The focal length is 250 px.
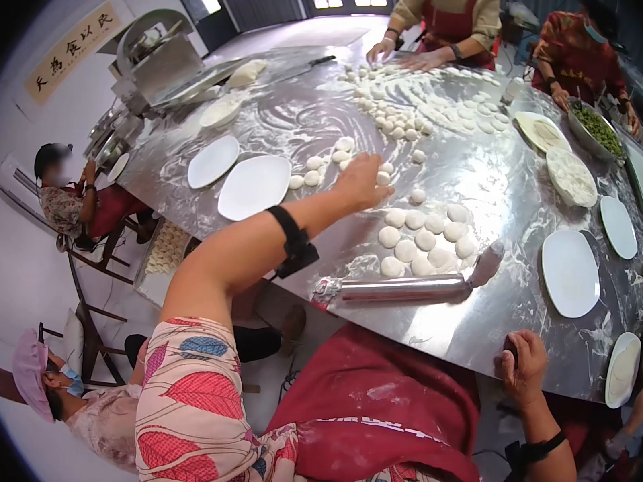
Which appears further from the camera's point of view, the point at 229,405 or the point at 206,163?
the point at 206,163

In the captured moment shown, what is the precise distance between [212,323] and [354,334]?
298 mm

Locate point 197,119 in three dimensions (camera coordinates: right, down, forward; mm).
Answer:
(-501, -484, 807)

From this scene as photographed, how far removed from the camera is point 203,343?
17.3cm

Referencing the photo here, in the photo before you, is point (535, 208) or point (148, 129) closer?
point (535, 208)

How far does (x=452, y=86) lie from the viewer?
1.899ft

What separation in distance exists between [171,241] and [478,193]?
3.762 feet

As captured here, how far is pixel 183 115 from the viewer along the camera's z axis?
2.901ft

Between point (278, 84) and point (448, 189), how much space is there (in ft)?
2.30

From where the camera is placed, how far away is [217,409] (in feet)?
0.44

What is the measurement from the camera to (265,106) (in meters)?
0.71

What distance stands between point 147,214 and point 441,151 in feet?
5.22

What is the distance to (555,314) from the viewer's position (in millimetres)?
286

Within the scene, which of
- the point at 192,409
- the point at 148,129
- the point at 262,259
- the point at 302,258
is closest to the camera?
the point at 192,409

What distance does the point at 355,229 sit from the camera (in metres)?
0.47

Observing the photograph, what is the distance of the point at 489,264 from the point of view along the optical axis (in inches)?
11.05

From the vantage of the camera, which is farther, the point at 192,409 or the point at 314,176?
the point at 314,176

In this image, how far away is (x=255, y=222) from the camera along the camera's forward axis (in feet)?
0.93

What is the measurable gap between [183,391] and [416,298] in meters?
0.34

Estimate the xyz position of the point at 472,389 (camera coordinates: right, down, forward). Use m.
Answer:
(0.290, 0.289, 0.347)

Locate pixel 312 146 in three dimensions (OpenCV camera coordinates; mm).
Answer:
(-23, -232, 576)

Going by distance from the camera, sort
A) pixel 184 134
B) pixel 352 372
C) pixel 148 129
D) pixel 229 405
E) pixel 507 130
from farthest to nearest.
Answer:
pixel 148 129 > pixel 184 134 > pixel 507 130 > pixel 352 372 > pixel 229 405

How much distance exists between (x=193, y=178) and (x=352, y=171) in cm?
48.5
